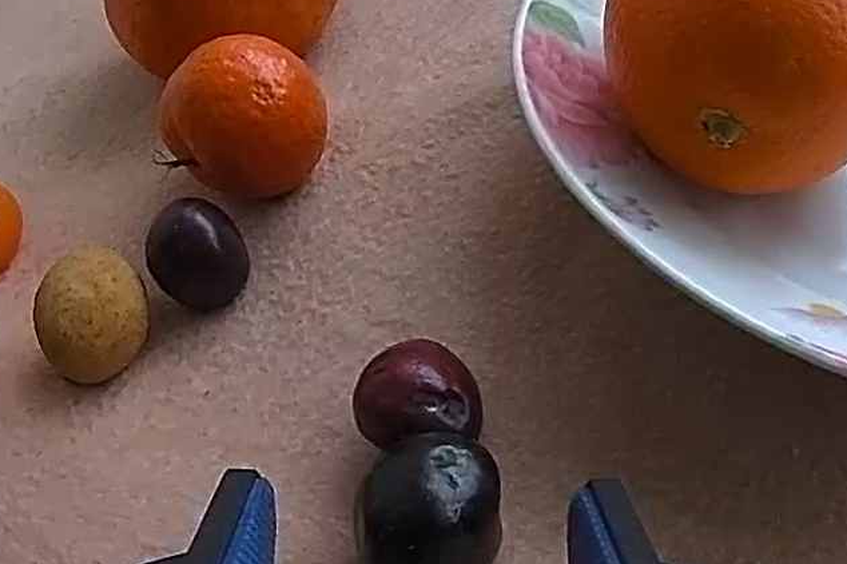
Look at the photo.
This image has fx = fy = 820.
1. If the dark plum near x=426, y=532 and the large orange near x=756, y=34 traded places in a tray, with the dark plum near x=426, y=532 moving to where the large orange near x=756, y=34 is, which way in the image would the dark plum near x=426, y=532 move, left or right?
Right
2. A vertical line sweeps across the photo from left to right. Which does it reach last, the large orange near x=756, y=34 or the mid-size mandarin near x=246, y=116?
The large orange
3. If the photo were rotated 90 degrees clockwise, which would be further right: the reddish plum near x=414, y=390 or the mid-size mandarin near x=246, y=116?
The mid-size mandarin
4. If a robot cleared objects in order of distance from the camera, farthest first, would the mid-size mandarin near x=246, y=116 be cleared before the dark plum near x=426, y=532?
Yes
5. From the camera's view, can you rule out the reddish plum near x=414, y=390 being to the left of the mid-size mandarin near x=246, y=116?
Yes
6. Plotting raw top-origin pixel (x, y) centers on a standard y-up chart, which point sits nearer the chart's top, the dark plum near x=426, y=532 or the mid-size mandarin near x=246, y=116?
The dark plum
